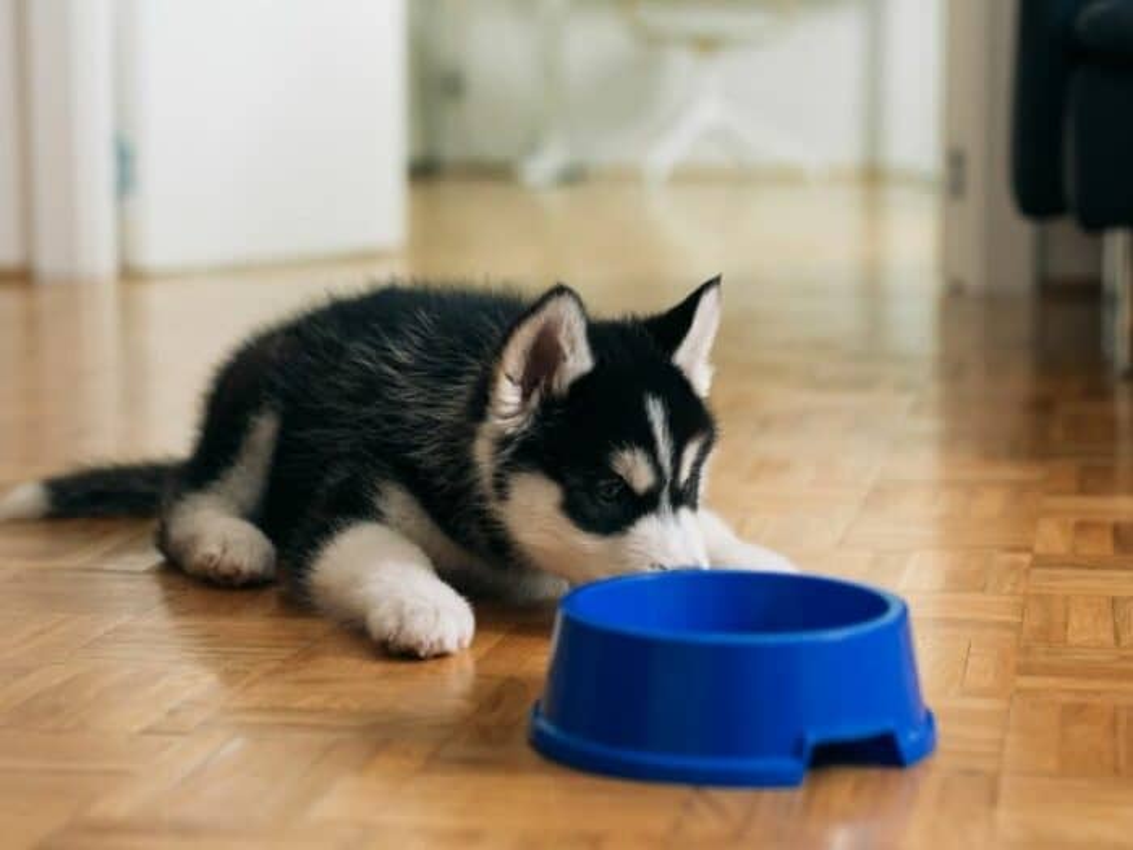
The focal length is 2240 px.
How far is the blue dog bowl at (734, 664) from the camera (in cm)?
161.9
